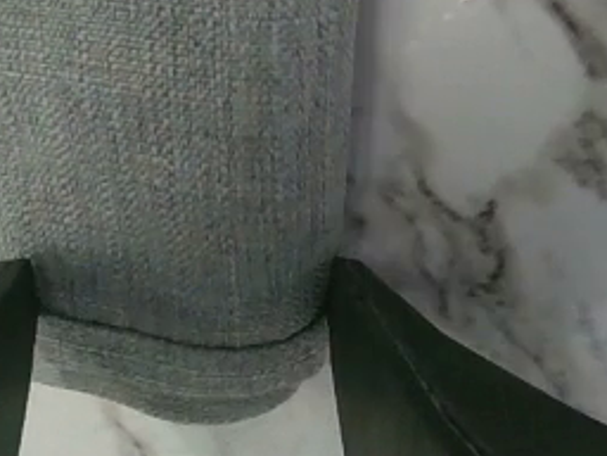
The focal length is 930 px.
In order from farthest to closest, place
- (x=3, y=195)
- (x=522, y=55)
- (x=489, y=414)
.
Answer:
(x=3, y=195), (x=522, y=55), (x=489, y=414)

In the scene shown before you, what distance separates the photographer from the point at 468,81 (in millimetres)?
129

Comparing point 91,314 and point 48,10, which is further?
point 91,314

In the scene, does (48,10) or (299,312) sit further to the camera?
(299,312)

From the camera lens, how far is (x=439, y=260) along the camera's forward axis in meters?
0.15

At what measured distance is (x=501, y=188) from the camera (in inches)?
5.35

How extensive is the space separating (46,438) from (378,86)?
0.13 metres

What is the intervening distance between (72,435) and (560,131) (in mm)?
134

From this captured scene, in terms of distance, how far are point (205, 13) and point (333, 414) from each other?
0.08 m

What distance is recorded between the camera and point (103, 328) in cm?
15.5

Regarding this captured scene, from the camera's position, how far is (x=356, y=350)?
12.6cm

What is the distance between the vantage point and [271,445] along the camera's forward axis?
0.607ft

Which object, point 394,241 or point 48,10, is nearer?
point 48,10

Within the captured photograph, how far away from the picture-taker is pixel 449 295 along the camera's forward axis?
0.491 ft

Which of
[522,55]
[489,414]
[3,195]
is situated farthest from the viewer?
[3,195]

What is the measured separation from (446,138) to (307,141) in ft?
0.07

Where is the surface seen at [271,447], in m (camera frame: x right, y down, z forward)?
(-0.007, 0.043, 0.186)

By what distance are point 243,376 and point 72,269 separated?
0.107 ft

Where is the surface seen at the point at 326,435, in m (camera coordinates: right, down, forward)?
(0.004, 0.038, 0.177)

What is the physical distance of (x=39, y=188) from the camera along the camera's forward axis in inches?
5.66

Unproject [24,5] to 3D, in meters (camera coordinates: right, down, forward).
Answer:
(-0.039, -0.031, 0.127)

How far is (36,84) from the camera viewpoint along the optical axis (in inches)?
5.26
